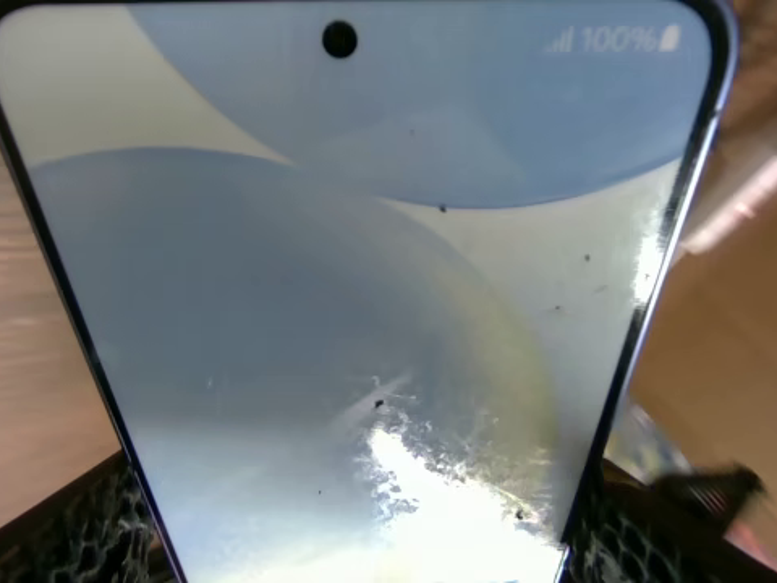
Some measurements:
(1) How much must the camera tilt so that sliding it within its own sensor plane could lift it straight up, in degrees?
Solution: 26
